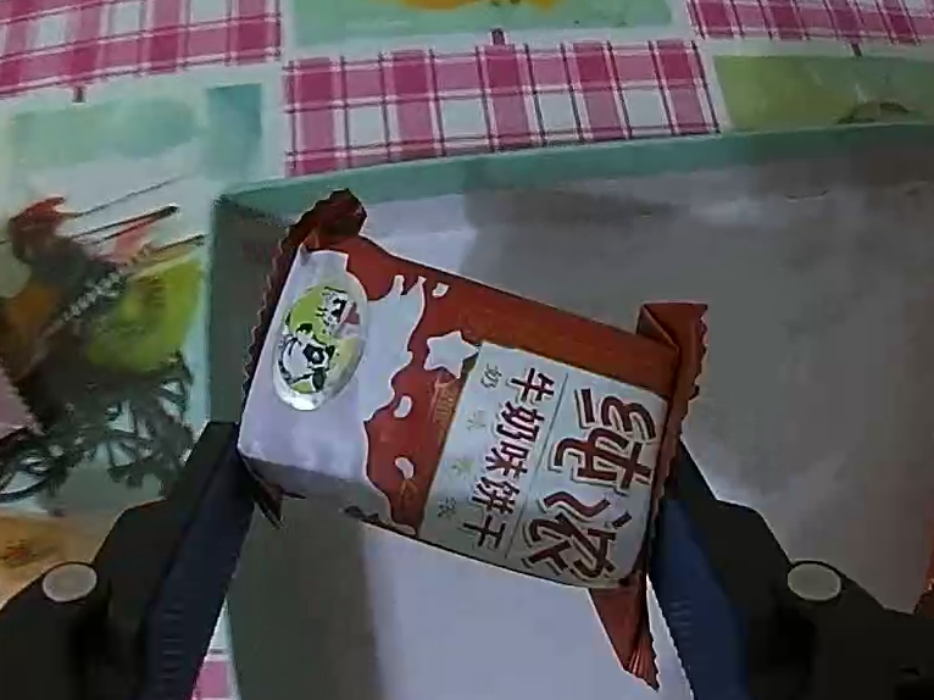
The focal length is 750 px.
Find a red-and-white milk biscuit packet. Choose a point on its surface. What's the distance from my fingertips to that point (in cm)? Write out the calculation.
Where the fingertips would meet: pixel (431, 438), depth: about 13.1 cm
Red-and-white milk biscuit packet: pixel (500, 428), depth: about 10.3 cm
Ahead = object depth - fingertip depth = 10.3 - 13.1 = -2.8 cm
Right of the fingertips: about 1.0 cm
Down from the fingertips: about -0.9 cm
Straight-line distance = sqrt(ahead^2 + right^2 + down^2) = sqrt((-2.8)^2 + 1.0^2 + (-0.9)^2) = 3.1 cm
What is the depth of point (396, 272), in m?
0.11
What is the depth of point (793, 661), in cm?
6.7
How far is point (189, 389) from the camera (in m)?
0.17
